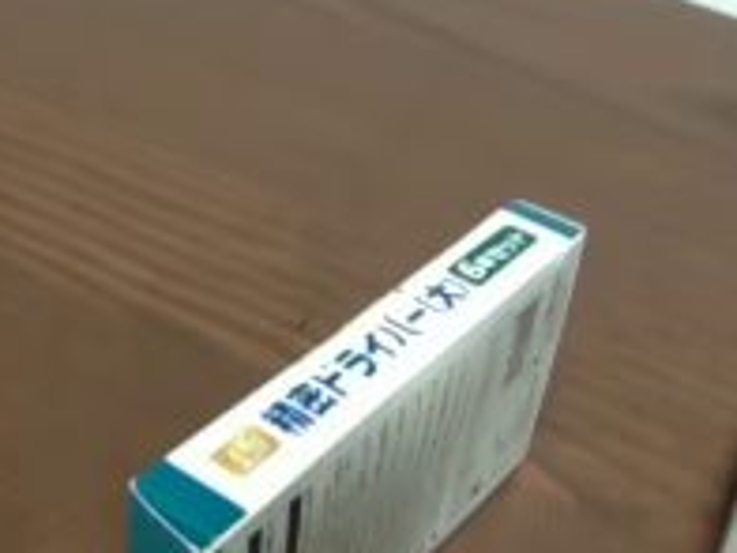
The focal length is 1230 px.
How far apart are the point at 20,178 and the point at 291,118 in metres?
0.11

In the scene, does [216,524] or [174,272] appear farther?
[174,272]

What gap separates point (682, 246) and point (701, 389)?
0.08 metres

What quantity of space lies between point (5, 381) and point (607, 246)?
210 millimetres

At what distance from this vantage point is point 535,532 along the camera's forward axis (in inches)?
12.58

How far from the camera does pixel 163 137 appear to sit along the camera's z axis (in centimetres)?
43.1

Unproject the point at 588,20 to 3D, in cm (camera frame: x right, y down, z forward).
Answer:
(10.2, -11.8, 56.4)

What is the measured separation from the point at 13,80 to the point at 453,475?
0.795 feet

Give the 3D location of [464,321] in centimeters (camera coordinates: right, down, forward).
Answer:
(2.0, 0.9, 25.6)

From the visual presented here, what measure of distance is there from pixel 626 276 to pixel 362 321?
188 millimetres

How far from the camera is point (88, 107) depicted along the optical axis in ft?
1.44

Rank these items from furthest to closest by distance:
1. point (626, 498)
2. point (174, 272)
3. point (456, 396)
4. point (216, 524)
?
1. point (174, 272)
2. point (626, 498)
3. point (456, 396)
4. point (216, 524)

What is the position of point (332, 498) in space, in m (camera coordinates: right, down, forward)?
(-0.007, 0.042, 0.234)

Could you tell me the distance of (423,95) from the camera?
0.48 meters

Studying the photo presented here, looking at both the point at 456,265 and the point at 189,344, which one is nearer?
the point at 456,265

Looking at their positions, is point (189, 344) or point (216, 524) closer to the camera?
point (216, 524)

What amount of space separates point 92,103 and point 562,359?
19.1 cm

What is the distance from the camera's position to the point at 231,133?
0.44 m

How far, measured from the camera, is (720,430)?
0.36m

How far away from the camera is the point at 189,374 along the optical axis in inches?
13.46

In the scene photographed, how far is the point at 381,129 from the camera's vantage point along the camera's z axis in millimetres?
459

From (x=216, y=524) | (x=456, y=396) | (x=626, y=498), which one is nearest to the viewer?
(x=216, y=524)

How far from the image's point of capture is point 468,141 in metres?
0.47
